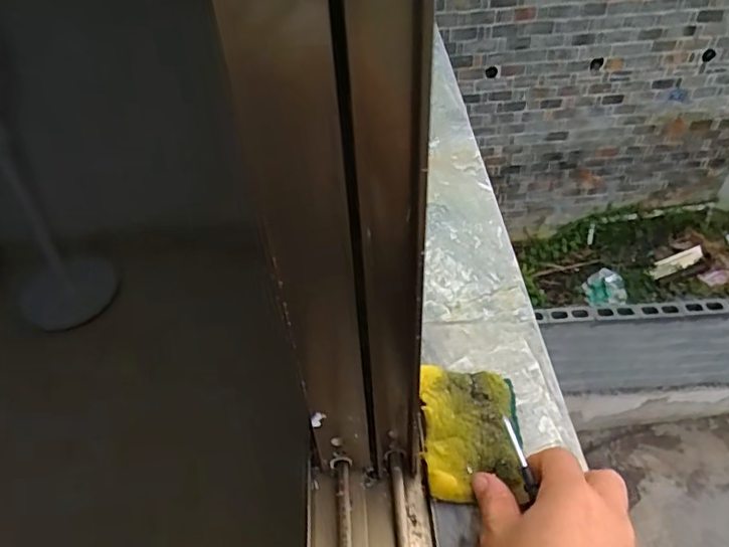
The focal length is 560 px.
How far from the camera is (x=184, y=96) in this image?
1379 millimetres

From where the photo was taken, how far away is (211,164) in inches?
65.59

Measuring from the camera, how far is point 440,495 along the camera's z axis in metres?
0.34

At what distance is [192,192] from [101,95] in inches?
17.45

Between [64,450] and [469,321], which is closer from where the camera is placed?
[469,321]

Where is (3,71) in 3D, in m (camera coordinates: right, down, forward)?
(-0.794, -0.444, 1.240)

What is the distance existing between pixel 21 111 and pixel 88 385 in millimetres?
861

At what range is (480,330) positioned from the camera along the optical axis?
45.0 centimetres

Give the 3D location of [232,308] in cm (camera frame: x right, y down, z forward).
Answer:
(-40.5, 10.7, 173.1)

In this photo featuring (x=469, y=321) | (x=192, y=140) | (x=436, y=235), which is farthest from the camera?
(x=192, y=140)

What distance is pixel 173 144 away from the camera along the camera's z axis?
5.147 feet

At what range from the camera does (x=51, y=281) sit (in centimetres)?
187.0

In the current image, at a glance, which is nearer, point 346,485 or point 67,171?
point 346,485

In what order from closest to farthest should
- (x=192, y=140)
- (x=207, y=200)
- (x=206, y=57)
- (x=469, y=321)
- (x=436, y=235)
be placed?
(x=469, y=321), (x=436, y=235), (x=206, y=57), (x=192, y=140), (x=207, y=200)

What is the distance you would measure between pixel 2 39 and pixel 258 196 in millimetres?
781

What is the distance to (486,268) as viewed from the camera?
0.49 m

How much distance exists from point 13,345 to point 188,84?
103.9cm

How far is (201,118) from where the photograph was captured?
148.3 cm

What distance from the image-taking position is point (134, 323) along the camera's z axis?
5.705 feet

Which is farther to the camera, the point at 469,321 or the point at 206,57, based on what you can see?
the point at 206,57

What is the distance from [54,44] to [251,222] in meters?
0.80

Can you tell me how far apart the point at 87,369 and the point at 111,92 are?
0.89 metres

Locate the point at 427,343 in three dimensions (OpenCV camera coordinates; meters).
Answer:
(0.049, 0.054, 0.438)
